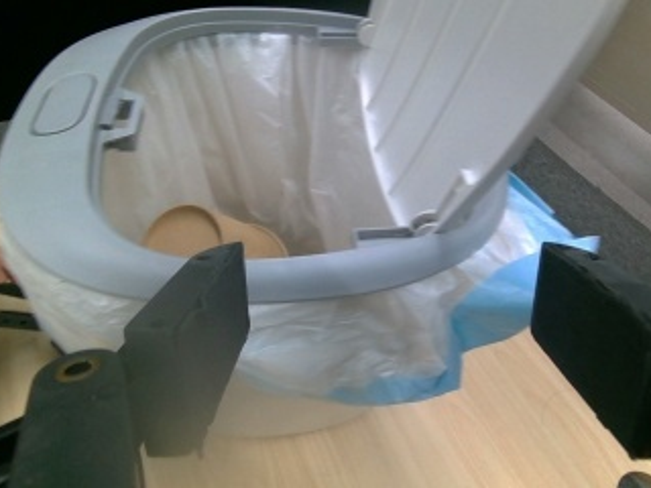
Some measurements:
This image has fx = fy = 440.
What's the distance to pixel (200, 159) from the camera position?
12 inches
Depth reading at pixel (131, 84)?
9 inches
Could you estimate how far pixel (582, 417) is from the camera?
15 inches
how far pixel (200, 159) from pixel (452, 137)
7 inches
